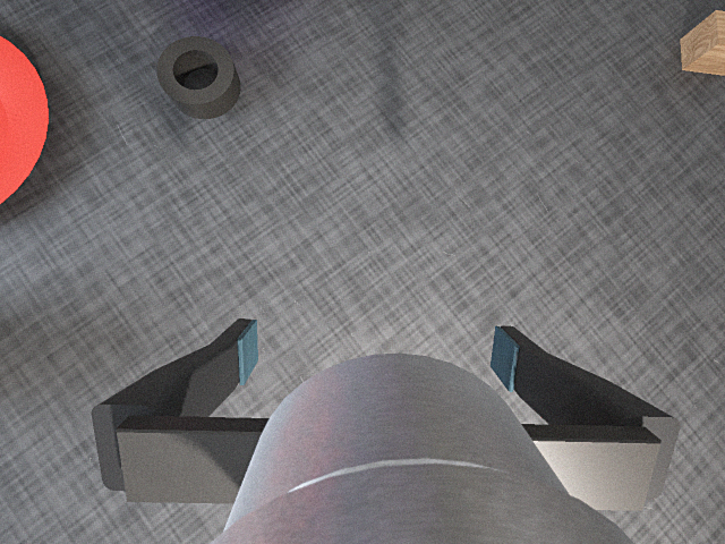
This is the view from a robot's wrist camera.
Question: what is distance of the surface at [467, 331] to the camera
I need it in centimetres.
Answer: 26.6

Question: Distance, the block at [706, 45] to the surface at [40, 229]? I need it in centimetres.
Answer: 54.3

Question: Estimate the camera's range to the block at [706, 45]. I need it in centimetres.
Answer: 29.4

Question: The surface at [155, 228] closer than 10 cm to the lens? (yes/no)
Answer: no

